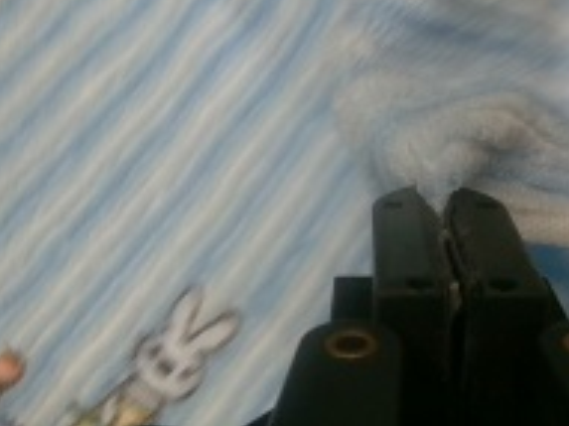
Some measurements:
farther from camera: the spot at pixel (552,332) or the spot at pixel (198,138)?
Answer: spot at pixel (198,138)
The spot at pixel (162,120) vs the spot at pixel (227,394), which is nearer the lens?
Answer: spot at pixel (227,394)
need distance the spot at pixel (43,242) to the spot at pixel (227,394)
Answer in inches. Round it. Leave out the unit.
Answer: 3
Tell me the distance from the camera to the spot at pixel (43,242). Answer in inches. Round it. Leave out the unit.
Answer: 8
